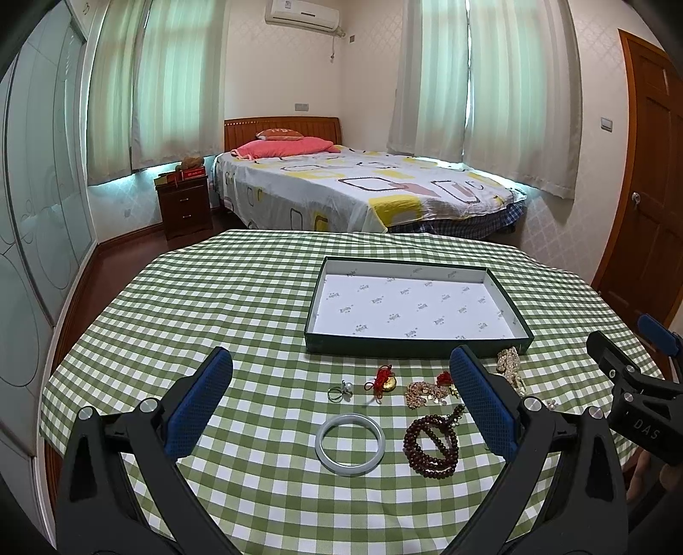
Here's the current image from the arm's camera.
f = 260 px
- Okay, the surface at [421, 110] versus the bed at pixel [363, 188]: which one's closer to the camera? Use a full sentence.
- Between the surface at [421, 110] and the bed at pixel [363, 188], the one more in the foreground is the bed at pixel [363, 188].
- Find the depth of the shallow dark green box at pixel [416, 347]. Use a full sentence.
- The distance from the camera to the shallow dark green box at pixel [416, 347] comes out to 31.2 cm.
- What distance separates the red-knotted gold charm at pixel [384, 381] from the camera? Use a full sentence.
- The red-knotted gold charm at pixel [384, 381] appears at a camera distance of 28.7 cm.
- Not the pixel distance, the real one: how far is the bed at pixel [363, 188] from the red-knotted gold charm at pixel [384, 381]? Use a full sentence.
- From the bed at pixel [363, 188] to the red-knotted gold charm at pixel [384, 381] it is 71.5 cm.
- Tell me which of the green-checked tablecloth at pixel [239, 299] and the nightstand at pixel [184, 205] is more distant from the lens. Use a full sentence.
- Of the green-checked tablecloth at pixel [239, 299] and the nightstand at pixel [184, 205], the camera is farther from the nightstand.
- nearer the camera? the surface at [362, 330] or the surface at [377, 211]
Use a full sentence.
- Of the surface at [362, 330] and the surface at [377, 211], the shallower in depth is the surface at [362, 330].
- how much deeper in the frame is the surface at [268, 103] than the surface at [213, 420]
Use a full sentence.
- In this image, the surface at [268, 103] is behind the surface at [213, 420] by roughly 198.2 cm.
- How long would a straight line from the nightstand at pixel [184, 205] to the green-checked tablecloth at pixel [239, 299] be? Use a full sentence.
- Measured in 3D, the distance from the nightstand at pixel [184, 205] to the green-checked tablecloth at pixel [239, 299] is 190.7 cm.
